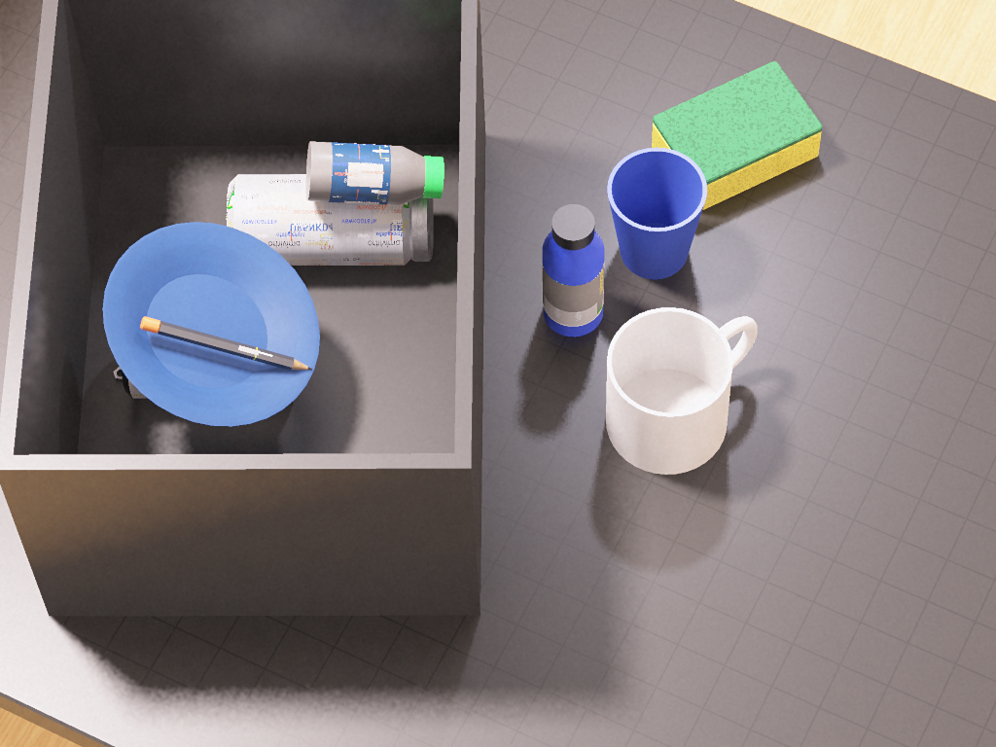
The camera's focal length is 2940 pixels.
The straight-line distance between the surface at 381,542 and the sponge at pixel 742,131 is 1.5 ft.
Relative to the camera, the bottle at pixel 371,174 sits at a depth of 6.8 ft.
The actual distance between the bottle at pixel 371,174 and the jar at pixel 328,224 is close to 0.2 ft.
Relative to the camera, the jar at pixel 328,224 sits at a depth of 7.0 ft.
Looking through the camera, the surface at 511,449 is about 6.9 ft away.
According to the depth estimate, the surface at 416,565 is 6.5 ft from the camera.
